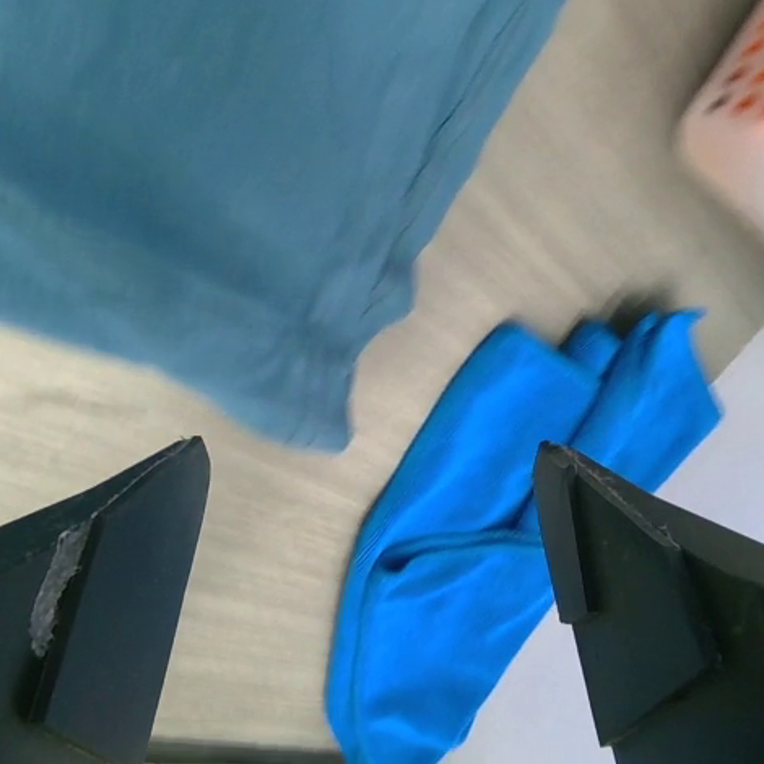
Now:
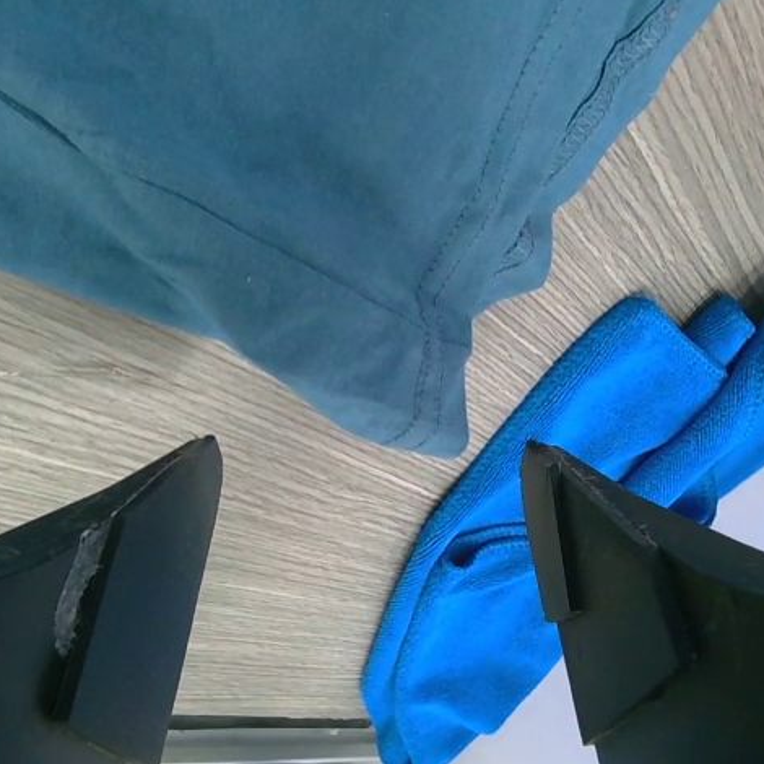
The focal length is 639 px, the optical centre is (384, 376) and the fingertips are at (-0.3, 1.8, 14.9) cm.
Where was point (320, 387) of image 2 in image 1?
[223, 392]
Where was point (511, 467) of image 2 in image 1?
[426, 476]
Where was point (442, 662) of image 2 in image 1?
[394, 675]
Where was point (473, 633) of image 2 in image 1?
[419, 644]
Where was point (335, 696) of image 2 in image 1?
[302, 721]
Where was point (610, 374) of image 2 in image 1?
[497, 391]
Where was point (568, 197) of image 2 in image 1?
[426, 242]
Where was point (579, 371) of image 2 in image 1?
[470, 389]
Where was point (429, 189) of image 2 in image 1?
[300, 244]
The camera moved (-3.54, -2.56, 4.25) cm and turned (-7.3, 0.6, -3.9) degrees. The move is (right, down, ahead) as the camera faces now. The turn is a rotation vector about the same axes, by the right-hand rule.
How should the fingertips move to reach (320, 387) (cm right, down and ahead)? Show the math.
Match in image 1: (223, 392)
Lens distortion: small
Without the rotation = (223, 392) rotated by (7.3, -0.6, 3.9) degrees = (217, 299)
Parallax in x = 217 - 320 = -103 px
Pixels from centre = 217 - 384 = -167 px
Depth = (focal length * move right - pixels from centre * move ahead) / parallax = (639 * (-3.54) - (-167) * 4.25) / (-103) = (-2262.06 - (-709.75)) / (-103) = -1552.31 / (-103) = 15.1 cm
Right of the camera = (x - centre x) * depth / focal length = (320 - 384) * 15.1 / 639 = -1.5 cm
Down from the camera = (y - centre y) * depth / focal length = (387 - 376) * 15.1 / 639 = 0.3 cm
Offset = (right, down, depth) - fingertips = (-1.5, 0.3, 15.1) - (-0.3, 1.8, 14.9) = (-1.2, -1.5, 0.2) cm
Between the fingers? maybe
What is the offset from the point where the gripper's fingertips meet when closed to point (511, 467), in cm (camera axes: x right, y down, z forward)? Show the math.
Match in image 1: (426, 476)
Lens distortion: small
Without the rotation = (426, 476) rotated by (7.3, -0.6, 3.9) degrees = (415, 396)
Parallax in x = 415 - 511 = -96 px
Pixels from centre = 415 - 384 = 31 px
Depth = (focal length * move right - pixels from centre * move ahead) / parallax = (639 * (-3.54) - 31 * 4.25) / (-96) = (-2262.06 - 131.75) / (-96) = -2393.81 / (-96) = 24.9 cm
Right of the camera = (x - centre x) * depth / focal length = (511 - 384) * 24.9 / 639 = 4.9 cm
Down from the camera = (y - centre y) * depth / focal length = (467 - 376) * 24.9 / 639 = 3.5 cm
Offset = (right, down, depth) - fingertips = (4.9, 3.5, 24.9) - (-0.3, 1.8, 14.9) = (5.2, 1.7, 10.0) cm
Between the fingers? no
